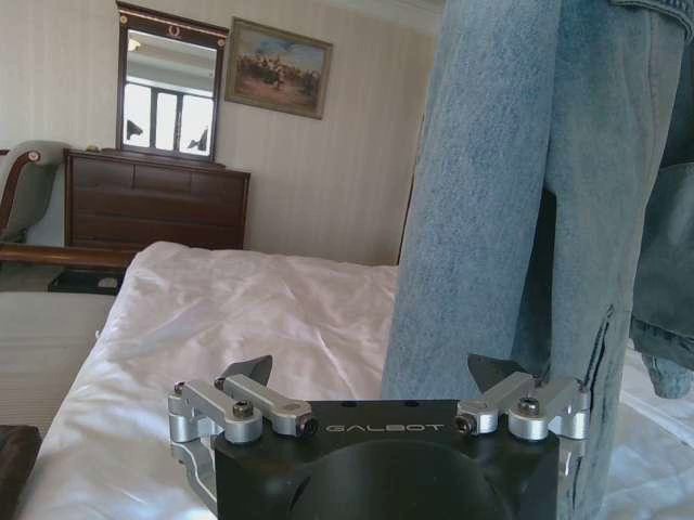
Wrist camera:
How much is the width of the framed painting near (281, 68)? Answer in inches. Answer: Roughly 31.3 in.
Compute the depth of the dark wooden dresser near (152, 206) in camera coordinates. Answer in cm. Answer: Roughly 293.0 cm.
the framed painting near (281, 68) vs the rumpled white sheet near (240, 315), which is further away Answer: The framed painting.
